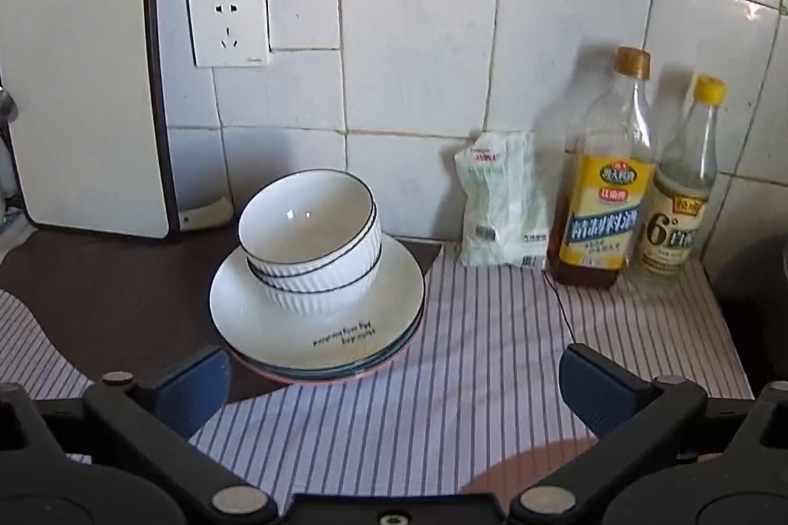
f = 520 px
What is the longest dimension of the white bag at (511, 181)?
[A] 0.605 m [B] 0.136 m [C] 0.287 m
[B]
is the white bag at (511, 181) over 0.2 m wide
[A] Yes [B] No
[B]
what's the real distance the striped cloth at (472, 396) to the white cutting board at (76, 14)
[A] 1.073 m [B] 0.576 m
[B]
Which is closest to the camera between the striped cloth at (472, 396) and the white bag at (511, 181)?
[A] the striped cloth [B] the white bag
[A]
